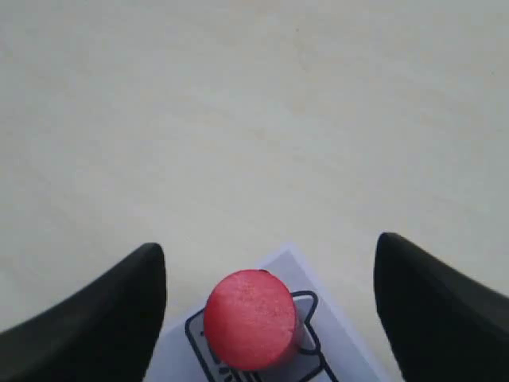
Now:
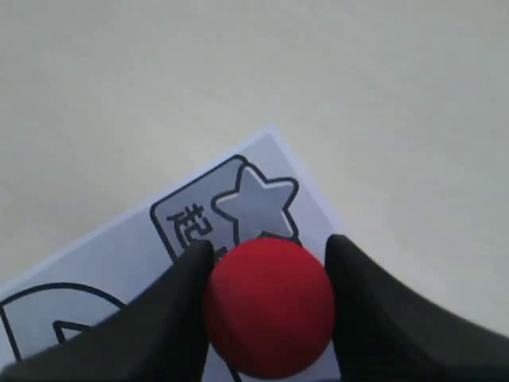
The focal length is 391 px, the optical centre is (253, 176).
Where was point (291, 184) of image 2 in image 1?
[310, 297]
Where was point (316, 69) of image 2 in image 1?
[323, 191]
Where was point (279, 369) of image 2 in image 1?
out of view
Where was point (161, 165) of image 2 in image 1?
[193, 282]
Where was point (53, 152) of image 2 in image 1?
[97, 273]
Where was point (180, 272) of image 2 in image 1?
on the gripper
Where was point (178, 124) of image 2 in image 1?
[207, 243]
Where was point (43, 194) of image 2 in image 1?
hidden
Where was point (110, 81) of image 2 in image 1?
[147, 207]
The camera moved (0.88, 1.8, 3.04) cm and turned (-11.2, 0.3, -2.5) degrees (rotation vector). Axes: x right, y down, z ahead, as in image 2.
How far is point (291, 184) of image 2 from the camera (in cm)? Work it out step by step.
Match in image 1: (310, 297)
Lens distortion: small
With the camera's turn undone = (310, 297) rotated by (11.2, -0.3, 2.5) degrees = (302, 219)
Parallax in y = 219 - 184 = 35 px
Pixels from centre = 219 - 176 = 43 px
Depth = (focal length * move down - pixels from centre * move ahead) / parallax = (391 * 1.8 - 43 * 3.04) / 35 = (703.8 - 130.72) / 35 = 573.08 / 35 = 16.4 cm
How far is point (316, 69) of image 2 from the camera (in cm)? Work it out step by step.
Match in image 1: (323, 191)
Lens distortion: small
With the camera's turn undone = (323, 191) rotated by (11.2, -0.3, 2.5) degrees = (323, 117)
Parallax in y = 117 - 69 = 48 px
Pixels from centre = 117 - 176 = -59 px
Depth = (focal length * move down - pixels from centre * move ahead) / parallax = (391 * 1.8 - (-59) * 3.04) / 48 = (703.8 - (-179.36)) / 48 = 883.16 / 48 = 18.4 cm
